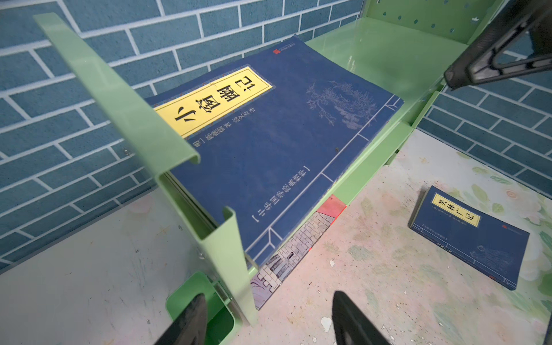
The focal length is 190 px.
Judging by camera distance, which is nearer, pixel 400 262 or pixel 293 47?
pixel 293 47

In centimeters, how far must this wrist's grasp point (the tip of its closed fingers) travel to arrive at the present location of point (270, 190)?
5.4

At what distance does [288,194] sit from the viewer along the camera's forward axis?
0.371 feet

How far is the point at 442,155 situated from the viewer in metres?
0.568

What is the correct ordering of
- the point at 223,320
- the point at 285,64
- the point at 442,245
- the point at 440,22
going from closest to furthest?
1. the point at 285,64
2. the point at 223,320
3. the point at 440,22
4. the point at 442,245

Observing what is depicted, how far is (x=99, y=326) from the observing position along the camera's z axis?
0.336 meters

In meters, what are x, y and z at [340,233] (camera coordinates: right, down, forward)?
(0.158, 0.094, 0.426)

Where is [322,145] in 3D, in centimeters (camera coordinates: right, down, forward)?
(3.7, -2.8, 13.5)

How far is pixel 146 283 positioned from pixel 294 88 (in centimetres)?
41.5

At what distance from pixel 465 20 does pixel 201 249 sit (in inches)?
19.73

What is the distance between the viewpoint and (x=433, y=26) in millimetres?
342

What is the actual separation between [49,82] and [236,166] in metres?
0.380

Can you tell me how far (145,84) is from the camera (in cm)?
37.3

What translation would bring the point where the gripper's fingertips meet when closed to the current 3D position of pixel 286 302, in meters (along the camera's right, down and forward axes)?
(0.033, 0.143, 0.258)

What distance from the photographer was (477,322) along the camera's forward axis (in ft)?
1.101

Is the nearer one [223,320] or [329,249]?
[223,320]

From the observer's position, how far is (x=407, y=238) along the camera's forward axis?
42.0 centimetres

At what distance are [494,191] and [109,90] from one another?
0.766 meters

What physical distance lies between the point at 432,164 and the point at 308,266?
1.535 feet

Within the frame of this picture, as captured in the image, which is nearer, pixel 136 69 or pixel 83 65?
pixel 83 65

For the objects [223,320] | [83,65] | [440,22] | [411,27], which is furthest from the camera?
[411,27]

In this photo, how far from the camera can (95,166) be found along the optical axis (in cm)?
40.1

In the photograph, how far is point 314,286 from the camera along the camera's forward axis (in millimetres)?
368

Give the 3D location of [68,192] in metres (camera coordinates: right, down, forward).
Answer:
(-0.412, 0.006, 0.398)

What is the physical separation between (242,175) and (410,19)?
0.463m

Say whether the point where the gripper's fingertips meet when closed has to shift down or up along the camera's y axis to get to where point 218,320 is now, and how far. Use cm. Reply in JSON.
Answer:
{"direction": "down", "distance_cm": 14.9}

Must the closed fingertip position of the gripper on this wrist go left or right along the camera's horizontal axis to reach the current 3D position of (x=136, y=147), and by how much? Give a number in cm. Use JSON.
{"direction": "left", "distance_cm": 3.6}
